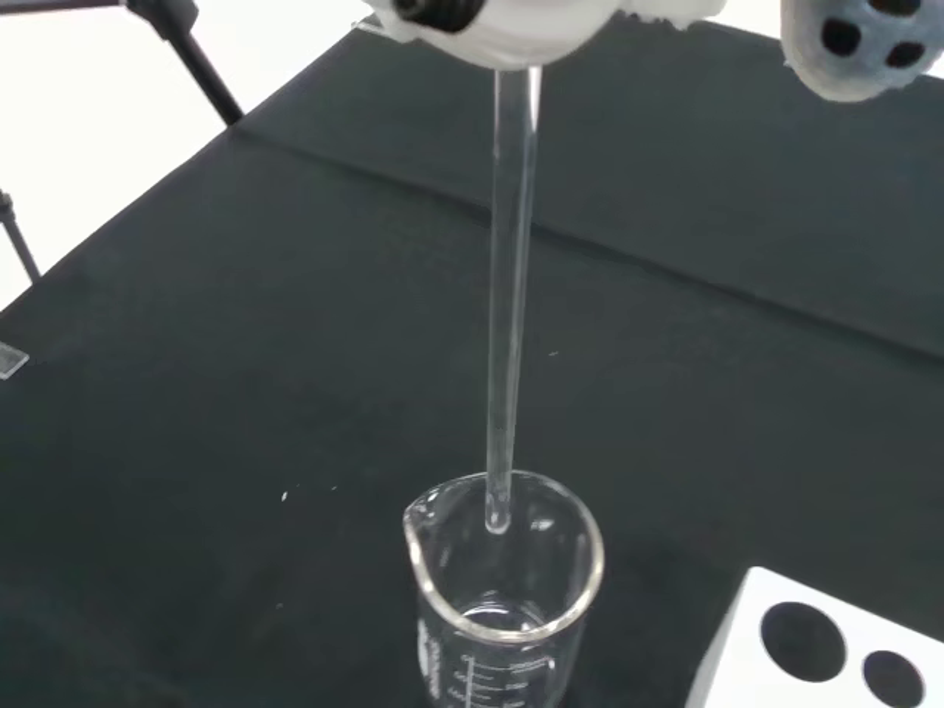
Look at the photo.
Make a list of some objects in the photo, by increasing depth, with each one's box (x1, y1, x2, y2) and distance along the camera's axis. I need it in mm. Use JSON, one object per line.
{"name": "white rack with holes", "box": [686, 568, 944, 708], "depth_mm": 320}
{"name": "glass beaker", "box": [404, 472, 603, 708], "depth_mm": 389}

